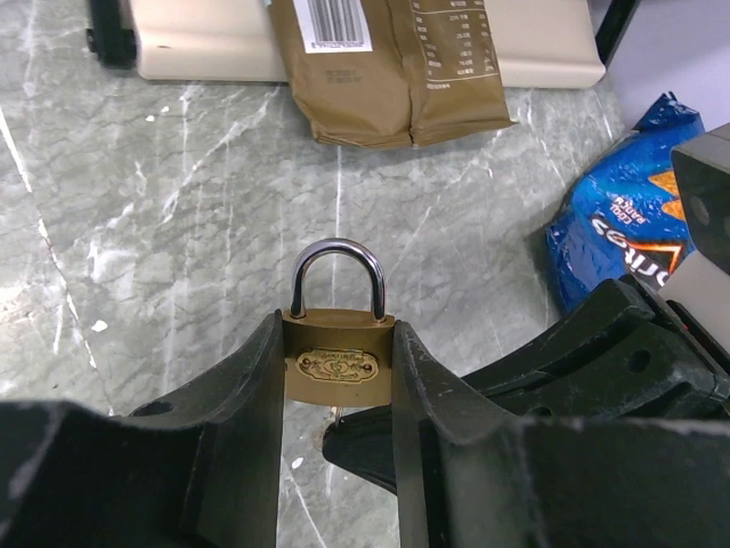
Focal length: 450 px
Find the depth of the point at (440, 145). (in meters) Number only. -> 0.376
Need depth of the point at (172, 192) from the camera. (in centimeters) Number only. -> 26.1
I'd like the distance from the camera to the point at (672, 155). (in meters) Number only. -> 0.137
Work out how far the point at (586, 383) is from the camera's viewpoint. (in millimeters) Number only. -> 134
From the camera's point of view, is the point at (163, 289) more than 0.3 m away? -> no
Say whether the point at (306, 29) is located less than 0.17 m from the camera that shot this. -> no
